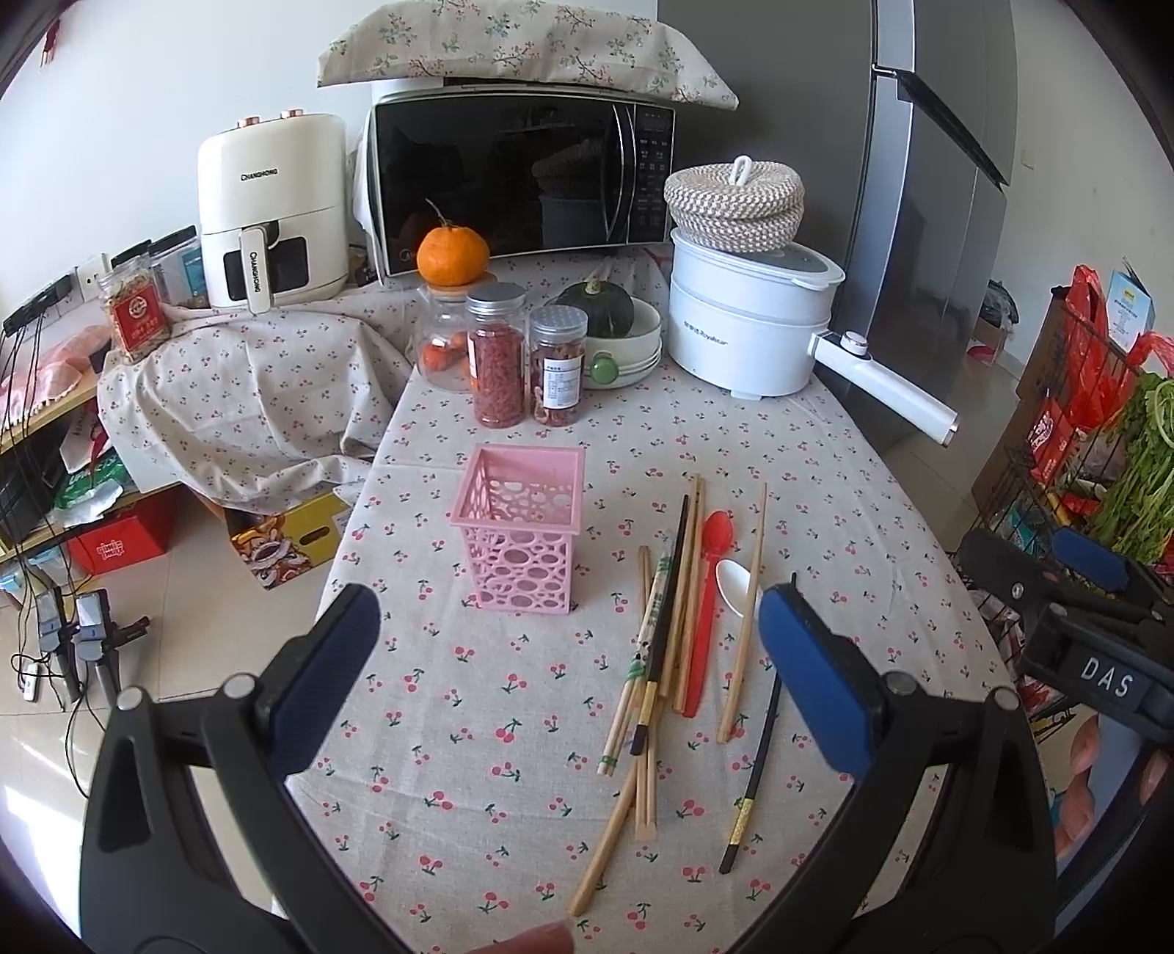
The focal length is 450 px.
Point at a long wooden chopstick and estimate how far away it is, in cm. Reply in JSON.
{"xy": [756, 564], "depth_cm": 34.9}
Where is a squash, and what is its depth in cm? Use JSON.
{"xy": [450, 256], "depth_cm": 44.5}
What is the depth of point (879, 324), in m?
0.57
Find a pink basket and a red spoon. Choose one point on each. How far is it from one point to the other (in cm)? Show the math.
Pink basket: pixel (519, 501), depth ≈ 34.0 cm
Red spoon: pixel (719, 528), depth ≈ 37.9 cm
Gap across the image ≈ 17.2 cm
Depth gap = 37.9 - 34.0 = 3.9 cm
Distance = √(gap across the image² + depth gap²) = √(17.2² + 3.9²) = 17.6 cm
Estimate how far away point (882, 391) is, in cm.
42.3
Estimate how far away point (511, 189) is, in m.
0.54
